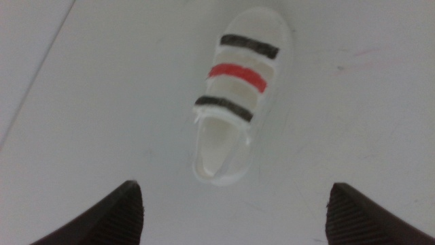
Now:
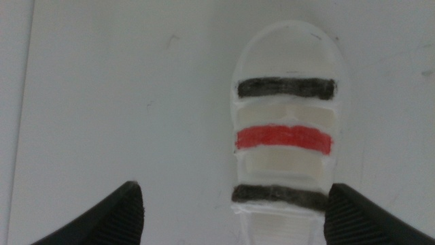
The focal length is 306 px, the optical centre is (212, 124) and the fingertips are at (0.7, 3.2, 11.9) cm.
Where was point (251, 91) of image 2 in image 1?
[228, 41]
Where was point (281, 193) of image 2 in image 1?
[225, 102]
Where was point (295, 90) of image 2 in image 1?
[255, 47]
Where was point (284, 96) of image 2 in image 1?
[247, 49]
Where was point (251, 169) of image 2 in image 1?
[213, 90]
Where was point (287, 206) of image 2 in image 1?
[227, 111]
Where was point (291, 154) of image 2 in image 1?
[240, 84]
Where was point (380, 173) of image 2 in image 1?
[295, 129]
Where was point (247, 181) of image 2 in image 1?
[208, 94]
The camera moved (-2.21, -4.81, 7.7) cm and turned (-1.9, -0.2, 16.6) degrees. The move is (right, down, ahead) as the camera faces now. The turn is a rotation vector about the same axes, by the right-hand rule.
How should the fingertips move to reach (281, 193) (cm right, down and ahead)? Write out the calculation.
Same point in image 1: (225, 102)
Lens distortion: small
With the camera's turn undone = (225, 102) rotated by (1.9, 0.2, -16.6) degrees = (218, 89)
Parallax in y = 89 - 193 = -104 px
Pixels from centre = 89 - 124 = -35 px
Depth = (focal length * move down - pixels from centre * move ahead) / parallax = (306 * (-4.81) - (-35) * 7.7) / (-104) = (-1471.86 - (-269.5)) / (-104) = -1202.36 / (-104) = 11.6 cm
Right of the camera = (x - centre x) * depth / focal length = (281 - 212) * 11.6 / 306 = 2.6 cm
Down from the camera = (y - centre y) * depth / focal length = (193 - 124) * 11.6 / 306 = 2.6 cm
Offset = (right, down, depth) - fingertips = (2.6, 2.6, 11.6) - (0.7, 3.2, 11.9) = (1.9, -0.6, -0.3) cm
Between the fingers? yes
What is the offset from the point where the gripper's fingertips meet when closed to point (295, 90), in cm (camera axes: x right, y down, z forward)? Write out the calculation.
Same point in image 1: (255, 47)
Lens distortion: small
With the camera's turn undone = (255, 47) rotated by (1.9, 0.2, -16.6) degrees = (231, 27)
Parallax in x = 231 - 295 = -64 px
Pixels from centre = 231 - 212 = 19 px
Depth = (focal length * move right - pixels from centre * move ahead) / parallax = (306 * (-2.21) - 19 * 7.7) / (-64) = (-676.26 - 146.3) / (-64) = -822.56 / (-64) = 12.9 cm
Right of the camera = (x - centre x) * depth / focal length = (295 - 212) * 12.9 / 306 = 3.5 cm
Down from the camera = (y - centre y) * depth / focal length = (90 - 124) * 12.9 / 306 = -1.4 cm
Offset = (right, down, depth) - fingertips = (3.5, -1.4, 12.9) - (0.7, 3.2, 11.9) = (2.8, -4.6, 1.0) cm
Between the fingers? no
